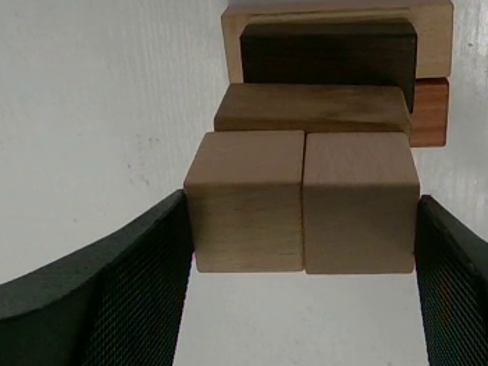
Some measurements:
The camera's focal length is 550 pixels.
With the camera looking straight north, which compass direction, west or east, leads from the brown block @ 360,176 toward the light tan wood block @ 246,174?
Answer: west
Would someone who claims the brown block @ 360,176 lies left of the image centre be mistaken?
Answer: yes
